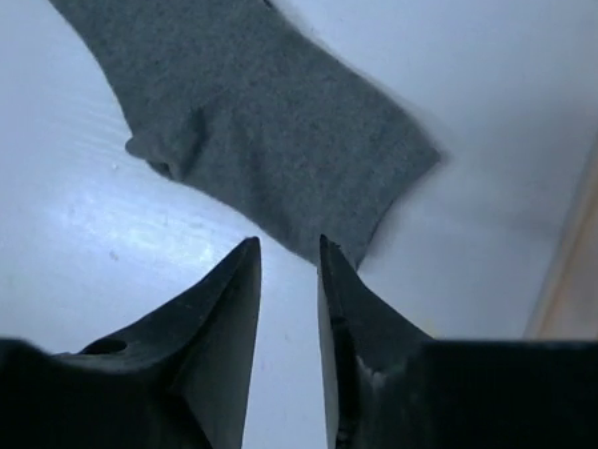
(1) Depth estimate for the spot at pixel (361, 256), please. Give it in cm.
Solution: 24.5 centimetres
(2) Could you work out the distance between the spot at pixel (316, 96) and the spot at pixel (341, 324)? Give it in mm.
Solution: 162 millimetres
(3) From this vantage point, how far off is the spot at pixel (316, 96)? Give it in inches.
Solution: 9.2 inches
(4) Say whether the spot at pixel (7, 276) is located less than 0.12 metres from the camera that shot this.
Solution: Nope
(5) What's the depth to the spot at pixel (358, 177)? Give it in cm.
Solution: 23.5 centimetres
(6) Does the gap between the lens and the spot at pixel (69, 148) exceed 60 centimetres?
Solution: Nope
